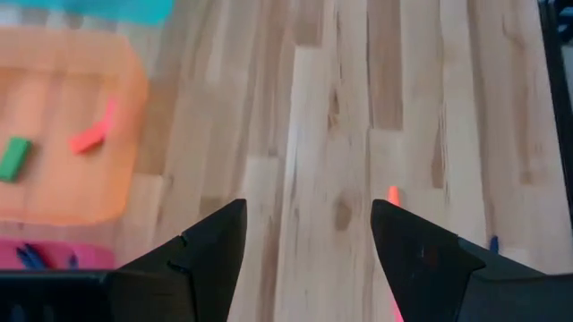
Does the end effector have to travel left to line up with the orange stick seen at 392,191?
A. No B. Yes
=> A
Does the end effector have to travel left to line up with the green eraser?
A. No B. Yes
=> B
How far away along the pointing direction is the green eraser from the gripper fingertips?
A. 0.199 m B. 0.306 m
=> A
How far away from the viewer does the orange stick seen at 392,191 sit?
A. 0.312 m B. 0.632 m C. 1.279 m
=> A
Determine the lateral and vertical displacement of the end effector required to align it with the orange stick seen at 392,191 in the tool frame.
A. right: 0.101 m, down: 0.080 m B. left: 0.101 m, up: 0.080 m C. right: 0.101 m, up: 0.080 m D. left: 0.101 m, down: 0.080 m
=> A
